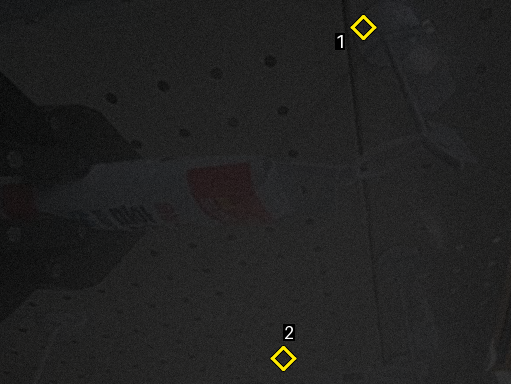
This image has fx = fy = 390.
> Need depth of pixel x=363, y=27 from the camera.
7.3 inches
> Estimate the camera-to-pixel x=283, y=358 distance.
15.2 inches
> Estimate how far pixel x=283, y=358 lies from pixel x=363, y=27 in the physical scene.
12.7 inches
